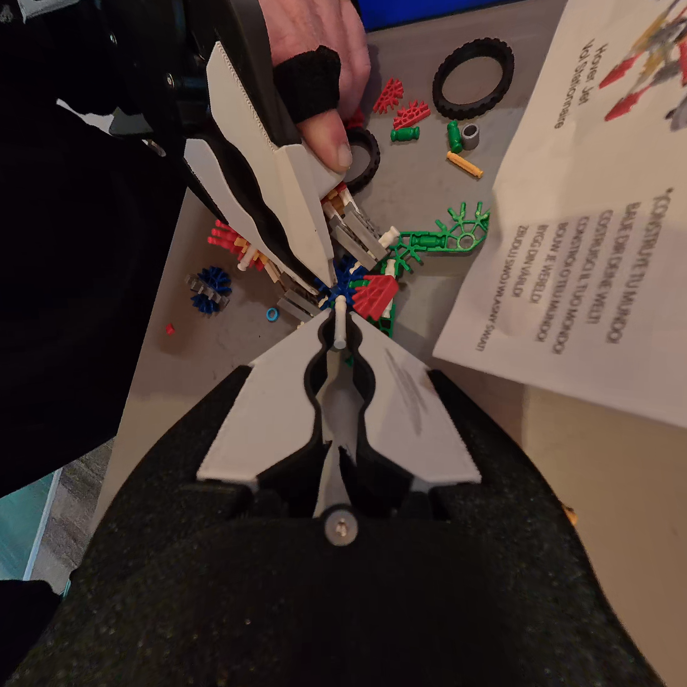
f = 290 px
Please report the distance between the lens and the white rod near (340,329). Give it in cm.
13.3 centimetres
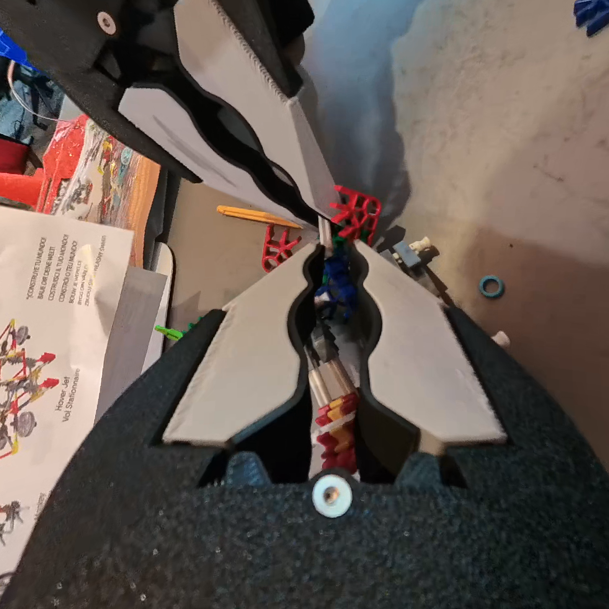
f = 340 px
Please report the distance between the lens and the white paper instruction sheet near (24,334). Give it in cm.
15.1 centimetres
